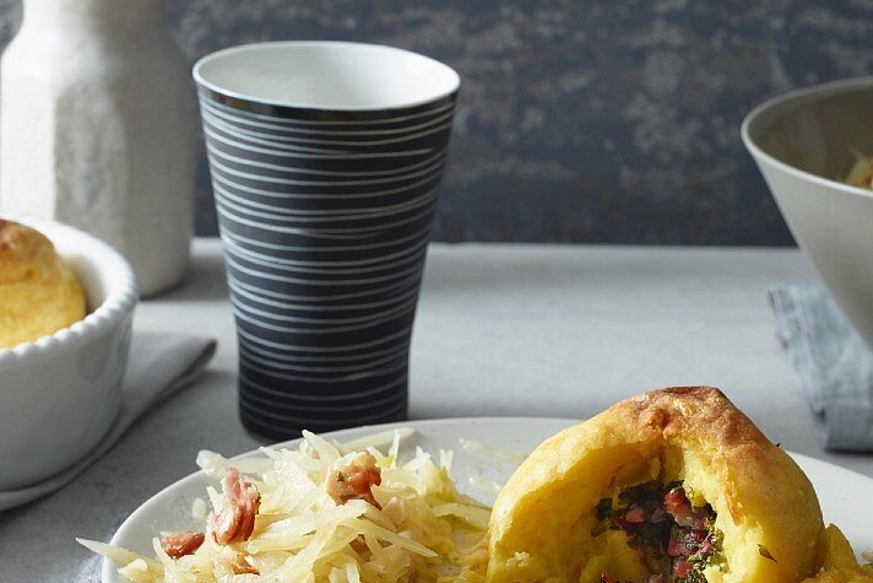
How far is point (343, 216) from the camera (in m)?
1.001
